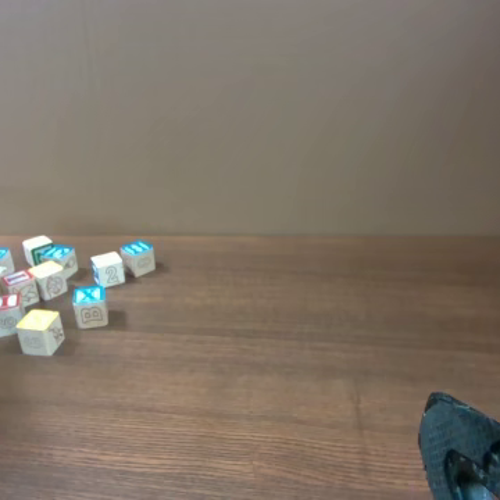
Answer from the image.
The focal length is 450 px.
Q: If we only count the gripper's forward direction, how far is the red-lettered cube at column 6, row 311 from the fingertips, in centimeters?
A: approximately 29.5 cm
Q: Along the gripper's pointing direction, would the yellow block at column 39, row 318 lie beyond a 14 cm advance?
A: yes
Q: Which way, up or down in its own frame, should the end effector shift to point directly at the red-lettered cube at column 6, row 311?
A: down
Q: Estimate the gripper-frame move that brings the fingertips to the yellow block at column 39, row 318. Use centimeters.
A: left: 15.2 cm, down: 15.7 cm and forward: 27.4 cm
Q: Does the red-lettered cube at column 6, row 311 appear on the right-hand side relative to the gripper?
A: no
